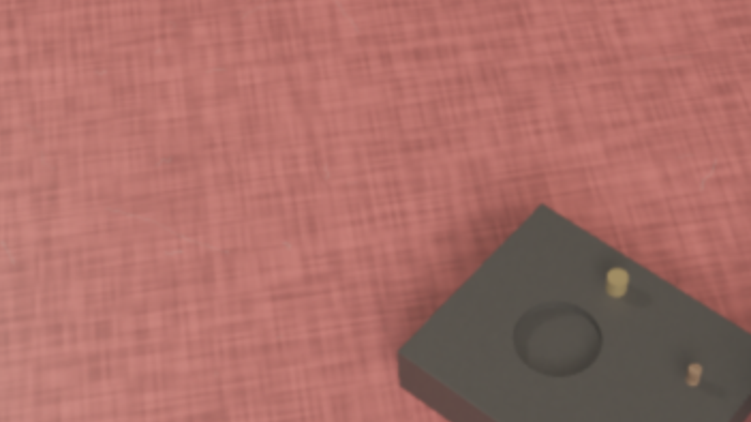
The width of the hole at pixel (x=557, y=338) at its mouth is 4 centimetres.
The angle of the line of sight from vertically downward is 38 degrees.
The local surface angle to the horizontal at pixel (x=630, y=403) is 0 degrees.
